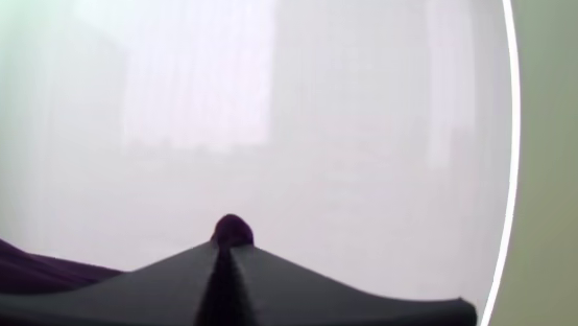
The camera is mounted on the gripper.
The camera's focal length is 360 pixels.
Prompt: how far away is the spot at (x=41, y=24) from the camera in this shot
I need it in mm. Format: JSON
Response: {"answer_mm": 742}

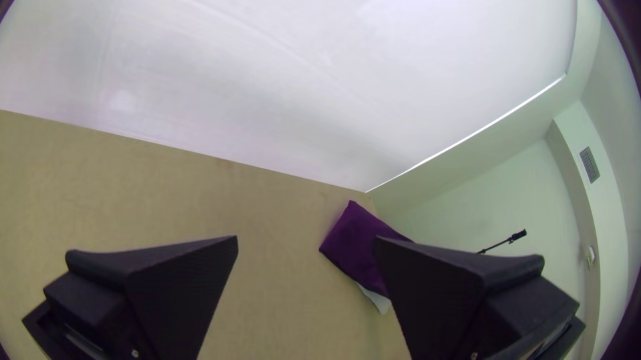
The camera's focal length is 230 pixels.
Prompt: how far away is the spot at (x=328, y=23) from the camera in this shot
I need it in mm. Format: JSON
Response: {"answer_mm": 351}

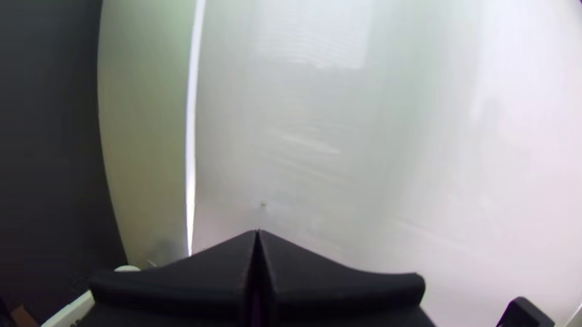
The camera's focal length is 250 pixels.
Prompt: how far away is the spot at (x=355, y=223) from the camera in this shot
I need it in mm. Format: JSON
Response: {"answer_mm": 547}

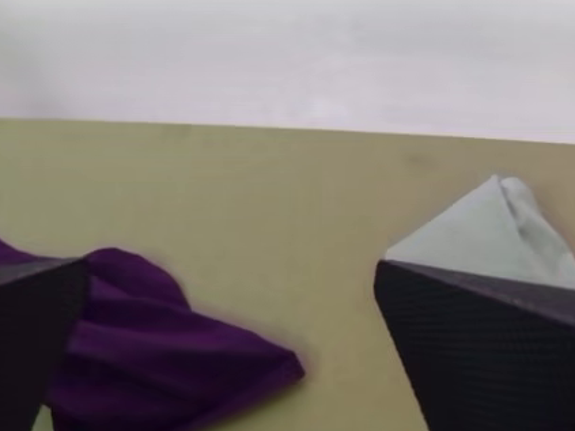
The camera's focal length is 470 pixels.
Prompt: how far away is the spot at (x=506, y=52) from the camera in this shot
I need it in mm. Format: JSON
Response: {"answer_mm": 551}

